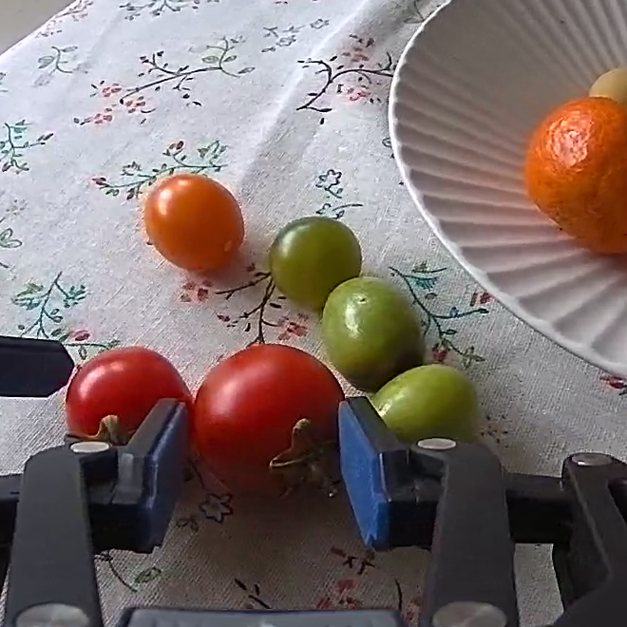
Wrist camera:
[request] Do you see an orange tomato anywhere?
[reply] yes
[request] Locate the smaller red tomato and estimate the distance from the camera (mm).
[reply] (123, 389), 165 millimetres
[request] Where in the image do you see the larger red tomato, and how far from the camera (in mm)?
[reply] (265, 414), 159 millimetres
